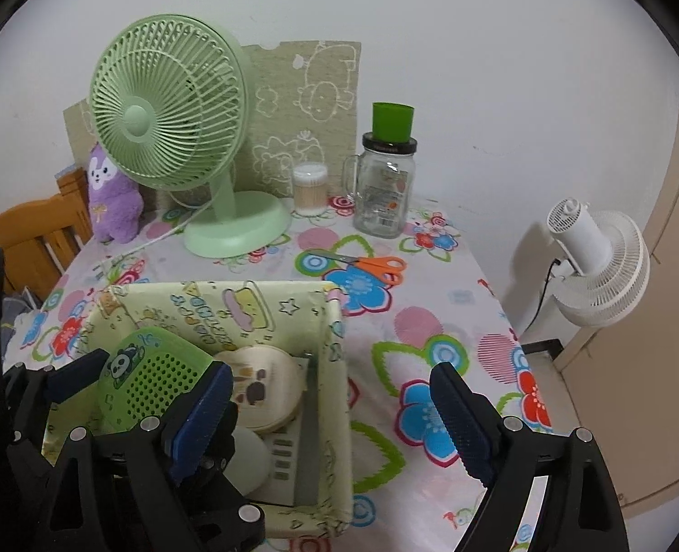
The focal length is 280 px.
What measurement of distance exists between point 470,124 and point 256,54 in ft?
1.264

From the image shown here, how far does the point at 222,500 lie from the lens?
2.57 inches

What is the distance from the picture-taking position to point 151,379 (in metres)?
0.125

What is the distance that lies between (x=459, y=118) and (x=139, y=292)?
0.531 metres

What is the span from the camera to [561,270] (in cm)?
45.7

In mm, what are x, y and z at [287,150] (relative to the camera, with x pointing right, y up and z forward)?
(-87, 217, 443)

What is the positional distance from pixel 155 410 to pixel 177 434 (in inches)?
3.07

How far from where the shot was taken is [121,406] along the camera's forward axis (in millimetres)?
109

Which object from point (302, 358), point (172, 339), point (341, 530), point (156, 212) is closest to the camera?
point (341, 530)

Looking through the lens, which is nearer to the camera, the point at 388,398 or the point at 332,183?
the point at 388,398

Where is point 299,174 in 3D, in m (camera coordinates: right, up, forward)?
(-0.060, 0.154, 0.402)

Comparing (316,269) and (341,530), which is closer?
(341,530)

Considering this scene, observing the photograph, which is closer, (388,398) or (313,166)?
(388,398)

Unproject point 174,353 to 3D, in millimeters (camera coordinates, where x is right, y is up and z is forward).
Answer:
(-96, -44, 138)

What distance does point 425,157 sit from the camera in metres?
0.467

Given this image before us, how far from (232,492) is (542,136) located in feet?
2.268

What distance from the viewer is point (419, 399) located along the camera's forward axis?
0.222m

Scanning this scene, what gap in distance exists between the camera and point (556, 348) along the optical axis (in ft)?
3.315

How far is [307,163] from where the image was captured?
42.1 cm

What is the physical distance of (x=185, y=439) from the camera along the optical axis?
0.063 metres

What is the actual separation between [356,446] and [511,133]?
580mm

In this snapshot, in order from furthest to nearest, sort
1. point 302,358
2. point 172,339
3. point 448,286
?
point 448,286 > point 302,358 > point 172,339

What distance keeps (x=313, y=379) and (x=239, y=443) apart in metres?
0.084
